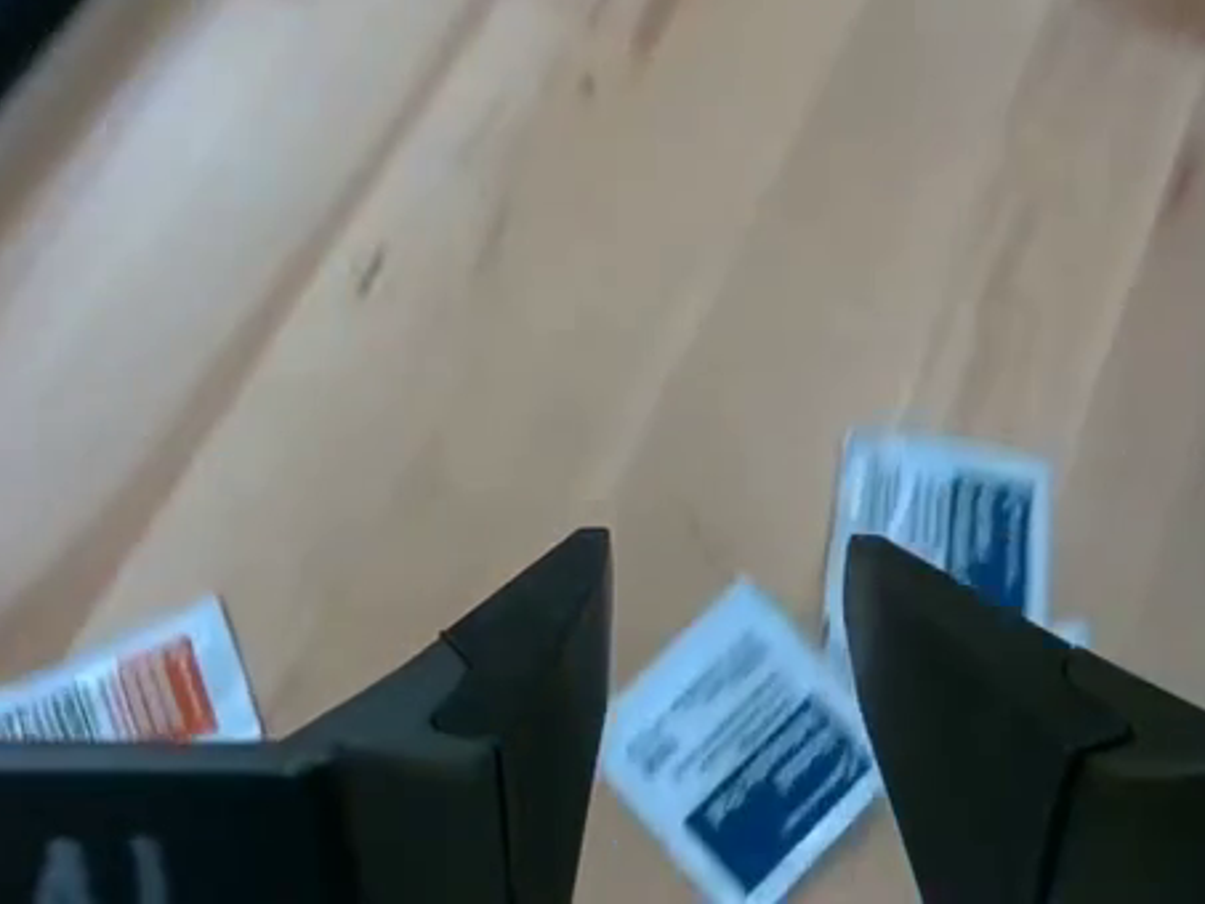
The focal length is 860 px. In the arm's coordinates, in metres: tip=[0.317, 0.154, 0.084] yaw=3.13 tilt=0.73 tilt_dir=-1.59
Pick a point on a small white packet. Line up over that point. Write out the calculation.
Small white packet: at (740, 769)
Spot straight below the gripper: (712, 663)
Gap right in the picture ≈ 0.006 m
Gap up in the picture ≈ -0.022 m
Picture right, in the arm's axes = (cos(yaw), sin(yaw)) = (cos(3.13), sin(3.13)) = (-1.000, 0.012)
Picture up, in the arm's axes = (-sin(yaw), cos(yaw)) = (-0.012, -1.000)
Move = gap right × picture right + gap up × picture up = 0.006 × (-1.000, 0.012) + (-0.022) × (-0.012, -1.000) = (-0.006, 0.022) m
Target = tip + move = (0.317, 0.154) + (-0.006, 0.022) = (0.311, 0.176) m
Length of the move = √((-0.006)² + 0.022²) = 0.023 m
Lined up before moving (within 0.02 m)? 0.023 ≥ 0.02, so no
